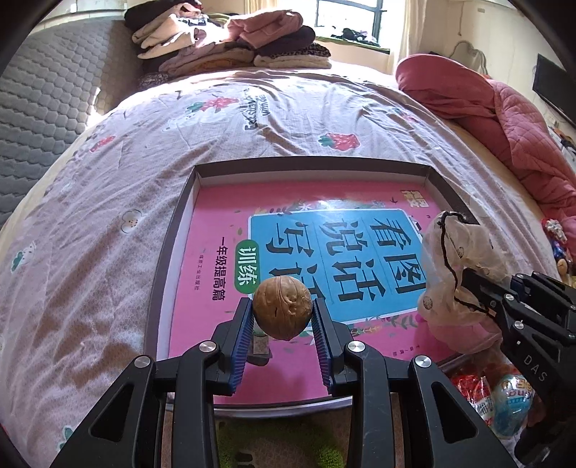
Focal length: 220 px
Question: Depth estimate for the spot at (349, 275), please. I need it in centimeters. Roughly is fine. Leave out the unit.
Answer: 17

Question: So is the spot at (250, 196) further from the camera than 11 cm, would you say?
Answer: Yep

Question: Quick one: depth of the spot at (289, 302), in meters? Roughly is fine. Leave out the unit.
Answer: 0.11

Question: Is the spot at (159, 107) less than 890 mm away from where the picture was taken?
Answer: Yep

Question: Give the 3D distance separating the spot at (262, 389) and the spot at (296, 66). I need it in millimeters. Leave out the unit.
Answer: 1125

